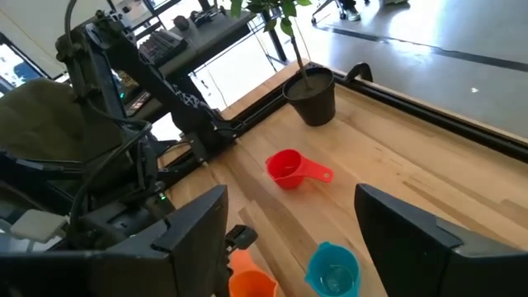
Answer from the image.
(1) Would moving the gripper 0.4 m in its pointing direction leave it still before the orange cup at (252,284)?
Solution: no
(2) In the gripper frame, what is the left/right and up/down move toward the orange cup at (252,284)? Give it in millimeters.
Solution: left by 36 / down by 275
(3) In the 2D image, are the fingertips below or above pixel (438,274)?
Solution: above
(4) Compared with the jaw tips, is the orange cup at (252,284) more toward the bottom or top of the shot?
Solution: bottom
